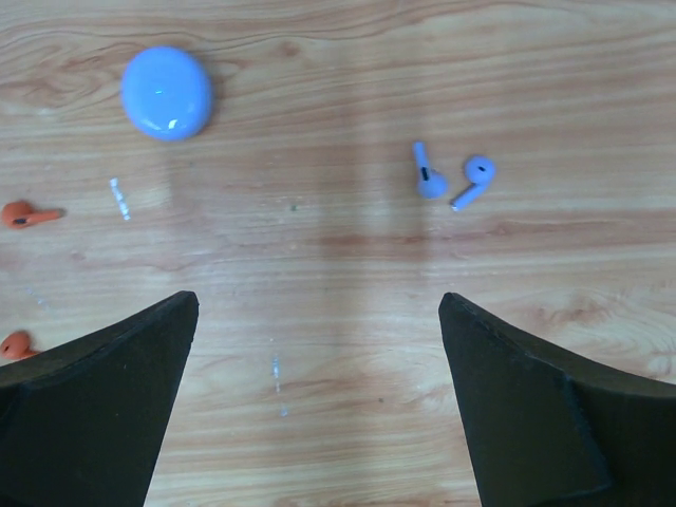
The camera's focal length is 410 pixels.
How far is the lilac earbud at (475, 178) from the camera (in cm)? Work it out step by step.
True span ~ 2.8 cm
Opposite edges: (467, 204), (484, 156)
Span in the image = sqrt((484 - 467)**2 + (204 - 156)**2) = 51 px
Depth = focal length * true span / span in the image = 410 * 2.8 / 51 = 22.5 cm
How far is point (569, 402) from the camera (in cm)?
7.0
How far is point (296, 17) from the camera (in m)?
0.23
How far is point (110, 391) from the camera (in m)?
0.09
